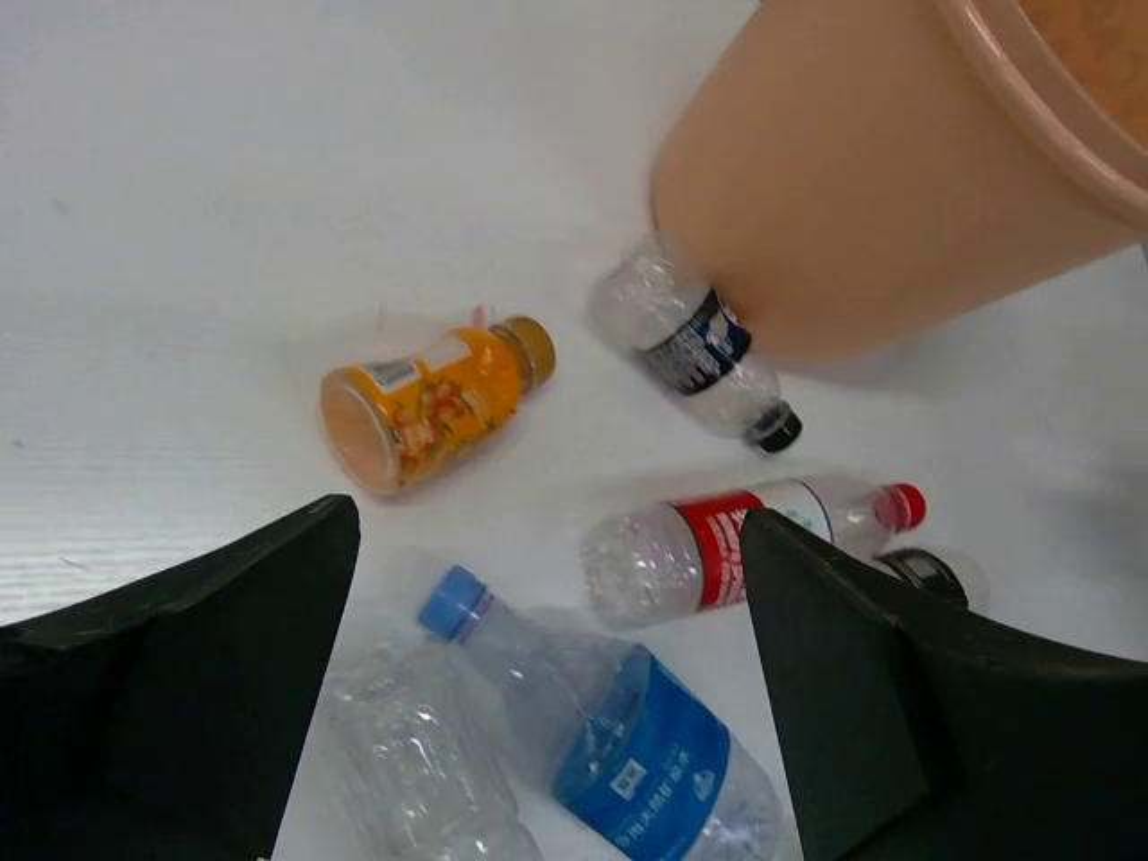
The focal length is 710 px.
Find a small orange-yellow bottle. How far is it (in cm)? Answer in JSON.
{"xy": [400, 420], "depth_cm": 29.7}
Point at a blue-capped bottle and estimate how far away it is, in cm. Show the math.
Position in the image: (616, 739)
Edges: (549, 790), (654, 658)
Span in the image = √((654 − 549)² + (790 − 658)²) = 169 px
Physical span ≈ 7.7 cm
Distance from the camera = focal length × physical span ÷ span in the image = 710 × 7.7 ÷ 169 = 32.3 cm
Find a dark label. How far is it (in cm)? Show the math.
Position in the image: (704, 350)
Edges: (665, 380), (735, 316)
Span in the image = √((735 − 665)² + (380 − 316)²) = 95 px
Physical span ≈ 5.4 cm
Distance from the camera = focal length × physical span ÷ span in the image = 710 × 5.4 ÷ 95 = 40.4 cm
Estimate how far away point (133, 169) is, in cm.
34.2
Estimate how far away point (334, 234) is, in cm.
37.7
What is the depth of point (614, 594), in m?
0.385
